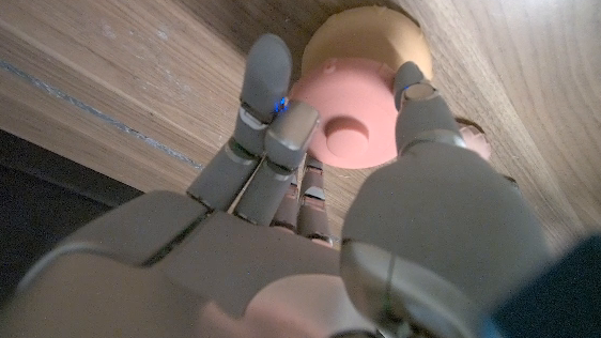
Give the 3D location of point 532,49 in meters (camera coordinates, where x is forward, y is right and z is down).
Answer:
(0.143, 0.141, -0.067)

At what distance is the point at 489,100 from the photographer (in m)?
0.17

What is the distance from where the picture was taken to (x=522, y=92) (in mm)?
164

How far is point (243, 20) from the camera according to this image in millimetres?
172

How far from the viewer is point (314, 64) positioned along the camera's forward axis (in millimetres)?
148

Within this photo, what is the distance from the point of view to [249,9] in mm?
164

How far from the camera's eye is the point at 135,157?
0.40 m

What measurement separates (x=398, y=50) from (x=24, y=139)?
2.125 ft

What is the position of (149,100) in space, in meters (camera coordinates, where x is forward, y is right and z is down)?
(0.271, -0.169, -0.071)

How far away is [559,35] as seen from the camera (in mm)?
133

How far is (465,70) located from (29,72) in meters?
0.44

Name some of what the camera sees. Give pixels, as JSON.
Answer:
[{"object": "pink ring", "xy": [353, 128]}, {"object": "orange ring", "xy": [372, 36]}]

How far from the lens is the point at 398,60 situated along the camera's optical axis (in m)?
0.13

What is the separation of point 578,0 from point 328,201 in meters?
0.30

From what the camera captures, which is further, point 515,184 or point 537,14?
point 515,184

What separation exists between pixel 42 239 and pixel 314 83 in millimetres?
573

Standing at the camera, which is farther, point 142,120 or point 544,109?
point 142,120
